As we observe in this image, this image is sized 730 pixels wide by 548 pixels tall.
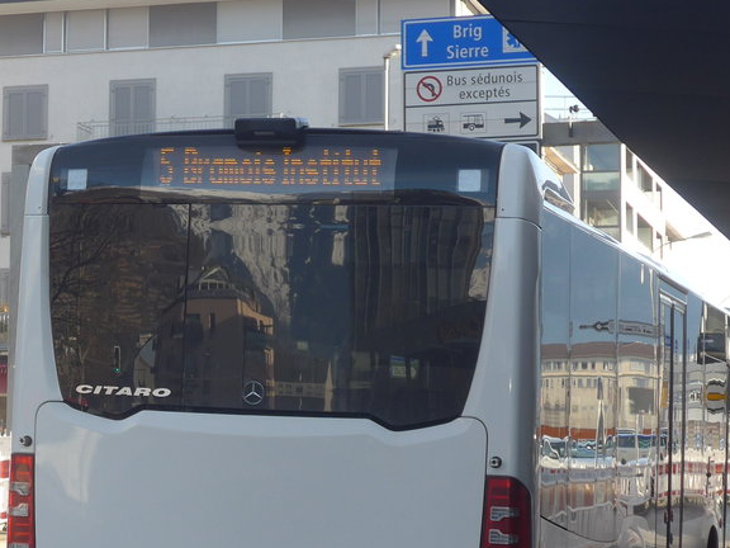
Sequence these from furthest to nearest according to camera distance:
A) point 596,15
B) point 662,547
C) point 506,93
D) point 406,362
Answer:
1. point 506,93
2. point 662,547
3. point 596,15
4. point 406,362

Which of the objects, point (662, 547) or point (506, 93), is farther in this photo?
point (506, 93)

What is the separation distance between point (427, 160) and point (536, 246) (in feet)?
2.00

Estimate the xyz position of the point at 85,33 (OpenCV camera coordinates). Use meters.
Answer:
(-9.93, -8.56, 57.91)

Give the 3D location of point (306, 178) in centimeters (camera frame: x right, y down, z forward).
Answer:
(-27, -43, 742)

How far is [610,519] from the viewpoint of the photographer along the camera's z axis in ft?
28.9

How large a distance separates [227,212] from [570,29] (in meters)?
2.80

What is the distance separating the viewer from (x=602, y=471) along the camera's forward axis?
28.3 ft

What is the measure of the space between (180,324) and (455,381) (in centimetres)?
128

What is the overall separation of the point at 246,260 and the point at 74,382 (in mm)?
997

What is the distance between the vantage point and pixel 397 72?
5398 centimetres

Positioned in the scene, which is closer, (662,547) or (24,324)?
(24,324)

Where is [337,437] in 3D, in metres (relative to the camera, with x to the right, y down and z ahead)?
(-0.12, 0.71, 7.12)

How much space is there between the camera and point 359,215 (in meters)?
7.33

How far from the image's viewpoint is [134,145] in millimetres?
7656

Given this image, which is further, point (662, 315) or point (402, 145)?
point (662, 315)

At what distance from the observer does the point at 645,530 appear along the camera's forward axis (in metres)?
10.0

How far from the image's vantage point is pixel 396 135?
290 inches

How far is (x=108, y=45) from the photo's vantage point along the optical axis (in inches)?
2267

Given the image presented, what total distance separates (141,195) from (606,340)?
277 cm

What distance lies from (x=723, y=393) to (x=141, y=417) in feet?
25.5

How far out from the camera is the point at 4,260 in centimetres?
5816

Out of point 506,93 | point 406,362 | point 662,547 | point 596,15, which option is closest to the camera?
point 406,362
